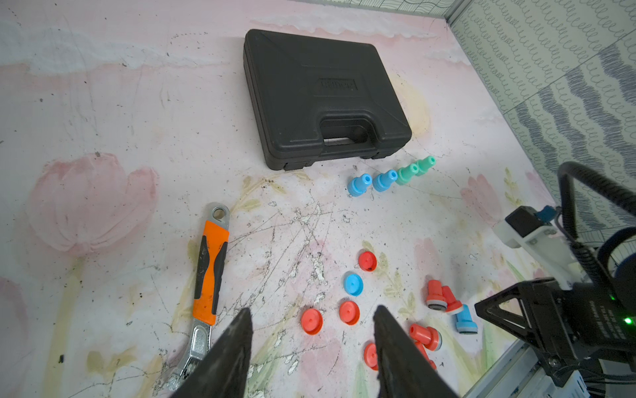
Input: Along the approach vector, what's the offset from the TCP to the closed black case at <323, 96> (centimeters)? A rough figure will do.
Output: That'd be 27 centimeters.
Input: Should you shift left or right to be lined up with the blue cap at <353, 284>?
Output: For the blue cap at <353, 284>, it's right.
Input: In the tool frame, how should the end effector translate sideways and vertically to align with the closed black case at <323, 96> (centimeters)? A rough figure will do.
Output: Shift 1 centimeter right and 6 centimeters up.
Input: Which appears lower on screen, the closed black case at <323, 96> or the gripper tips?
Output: In the image, the gripper tips appear lower than the closed black case at <323, 96>.
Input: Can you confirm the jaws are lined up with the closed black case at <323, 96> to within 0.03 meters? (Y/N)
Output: N
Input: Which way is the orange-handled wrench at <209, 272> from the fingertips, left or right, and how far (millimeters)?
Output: Looks like 112 millimeters left.
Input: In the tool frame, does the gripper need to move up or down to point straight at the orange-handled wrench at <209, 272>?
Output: Move down.
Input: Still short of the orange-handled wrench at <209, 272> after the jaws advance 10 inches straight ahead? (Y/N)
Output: N
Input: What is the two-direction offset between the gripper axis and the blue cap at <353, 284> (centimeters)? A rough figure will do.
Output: Go 5 centimeters right and 15 centimeters down.
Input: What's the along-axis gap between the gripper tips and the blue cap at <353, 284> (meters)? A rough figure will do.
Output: Still 0.16 meters.
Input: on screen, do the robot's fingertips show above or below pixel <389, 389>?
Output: The robot's fingertips appear above pixel <389, 389> in the photo.
